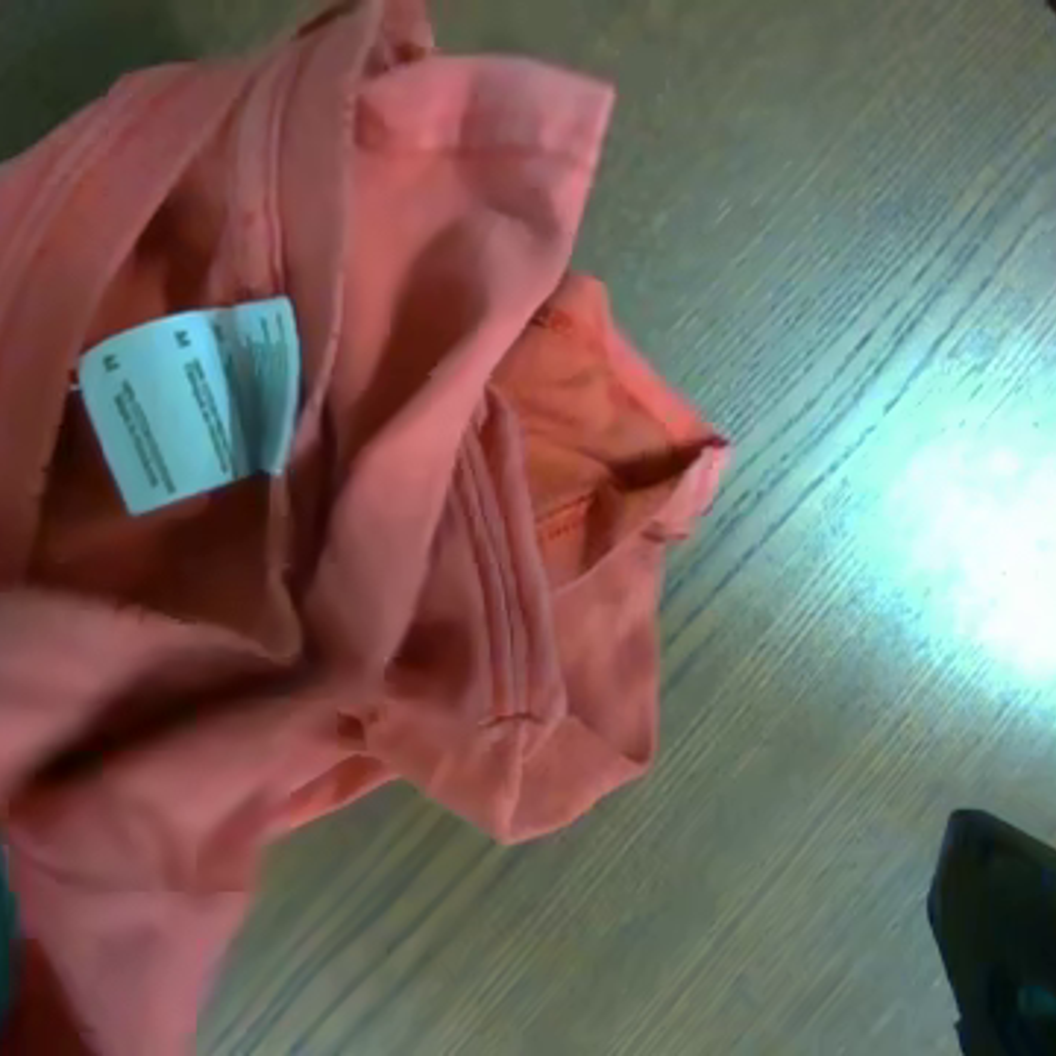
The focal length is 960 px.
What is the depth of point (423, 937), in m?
0.277
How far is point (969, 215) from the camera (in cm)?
30.4
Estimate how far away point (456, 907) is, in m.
0.279
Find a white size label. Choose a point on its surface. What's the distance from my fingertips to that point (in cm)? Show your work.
Where the fingertips would meet: pixel (474, 867), depth ≈ 9.5 cm
White size label: pixel (189, 379), depth ≈ 16.6 cm
Forward = object depth - fingertip depth = 16.6 - 9.5 = 7.1 cm
Right of the fingertips ≈ -5.0 cm
Down from the fingertips ≈ -6.0 cm
Total distance = √(forward² + right² + down²) = √(7.1² + (-5.0)² + (-6.0)²) = 10.6 cm
